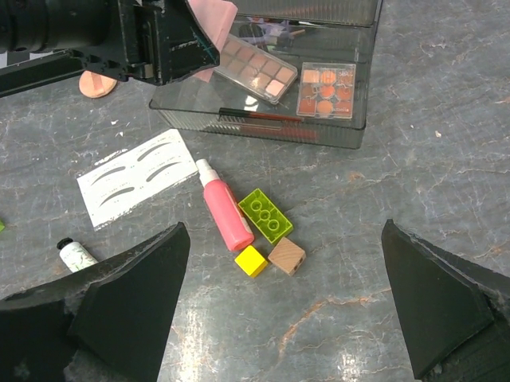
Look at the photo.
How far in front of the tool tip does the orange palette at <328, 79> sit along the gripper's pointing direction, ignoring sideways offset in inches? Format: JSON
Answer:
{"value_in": 11.1}
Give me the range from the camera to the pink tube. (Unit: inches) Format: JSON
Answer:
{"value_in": 15.5}
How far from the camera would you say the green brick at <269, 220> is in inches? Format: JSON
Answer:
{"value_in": 15.9}
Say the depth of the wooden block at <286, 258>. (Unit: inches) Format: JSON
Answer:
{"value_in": 14.7}
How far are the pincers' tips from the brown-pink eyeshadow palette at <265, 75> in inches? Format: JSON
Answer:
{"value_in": 12.7}
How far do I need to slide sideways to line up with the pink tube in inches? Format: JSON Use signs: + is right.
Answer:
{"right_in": -2.6}
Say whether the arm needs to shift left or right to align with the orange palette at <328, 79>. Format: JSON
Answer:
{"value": "right"}
